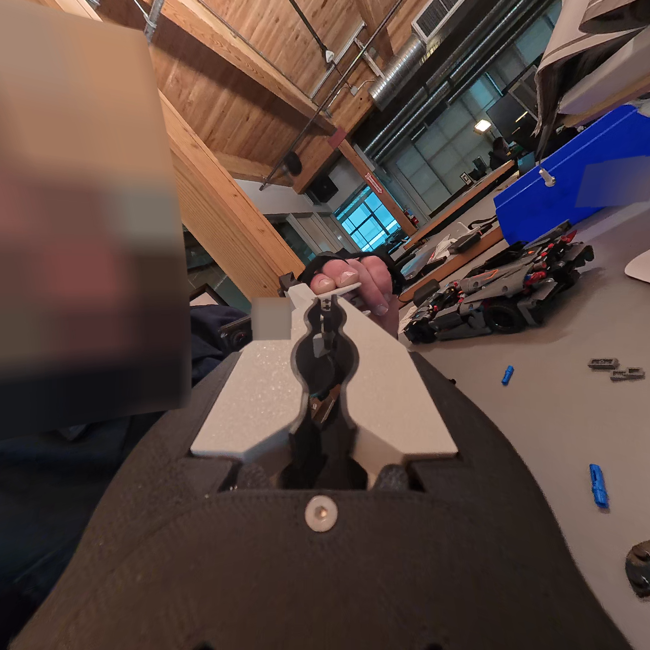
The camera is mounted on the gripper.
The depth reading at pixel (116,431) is 11 in.
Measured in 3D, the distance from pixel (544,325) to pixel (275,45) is 170 in.
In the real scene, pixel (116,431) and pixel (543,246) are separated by 20 in, point to point.
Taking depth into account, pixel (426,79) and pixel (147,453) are 264 in apart.
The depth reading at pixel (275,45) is 122 in.
